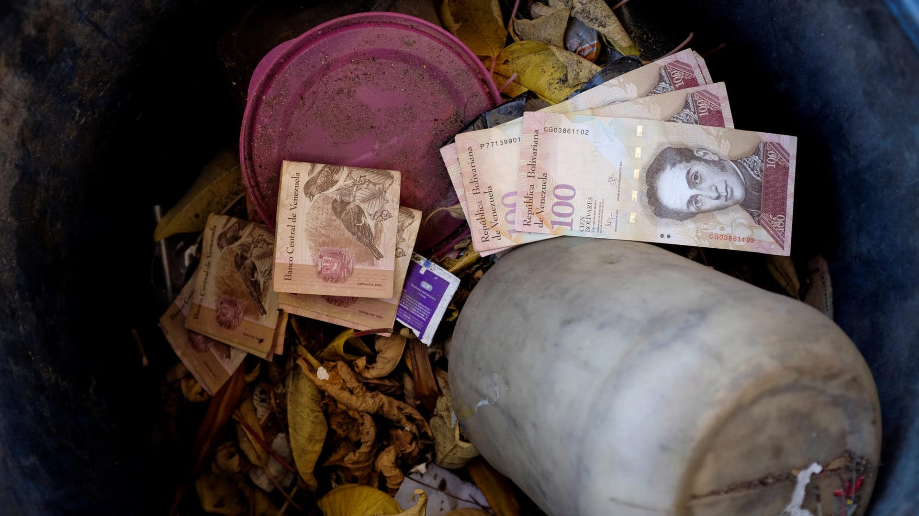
Grasp planning: width of the pink plastic lid at pixel column 365, row 108? (in centimeters) Reply in plain English.
Answer:
The pink plastic lid at pixel column 365, row 108: about 15cm.
What is the direct line distance between the pink plastic lid at pixel column 365, row 108 and the dried brown leaf at pixel column 305, row 424? (in centimeters) Reply in plain English.
Answer:
Roughly 20cm in a straight line.
How far does the dried brown leaf at pixel column 305, row 424 extend at its longest? (in centimeters) Reply in plain English.
Answer:
Looks like 8cm.
Find the real distance, not the image one, between the 100 bolivares banknote at pixel column 655, row 181 and the small torn packet at pixel column 425, row 297. (in centimeters) Reply in plain English.
Answer:
My estimate is 15cm.
would the dried brown leaf at pixel column 305, row 424 be more than 1.1cm across
Answer:
Yes.
Depth to the dried brown leaf at pixel column 305, row 424, please. (in centimeters) Reply in plain English.
Answer:
Its depth is about 46cm.
